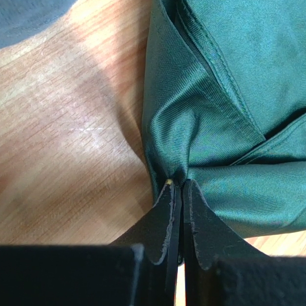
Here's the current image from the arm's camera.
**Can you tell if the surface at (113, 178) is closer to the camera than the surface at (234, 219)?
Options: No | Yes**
Yes

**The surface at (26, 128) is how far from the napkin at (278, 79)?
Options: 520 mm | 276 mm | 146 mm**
146 mm

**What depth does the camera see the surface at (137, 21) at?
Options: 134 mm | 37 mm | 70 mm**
134 mm

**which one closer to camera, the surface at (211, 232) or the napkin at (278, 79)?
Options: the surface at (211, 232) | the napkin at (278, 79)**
the surface at (211, 232)

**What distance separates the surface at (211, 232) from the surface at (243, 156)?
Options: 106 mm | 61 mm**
106 mm

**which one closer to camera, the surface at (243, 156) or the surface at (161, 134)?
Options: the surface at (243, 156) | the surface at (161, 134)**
the surface at (161, 134)

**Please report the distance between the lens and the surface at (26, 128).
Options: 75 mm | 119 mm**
119 mm

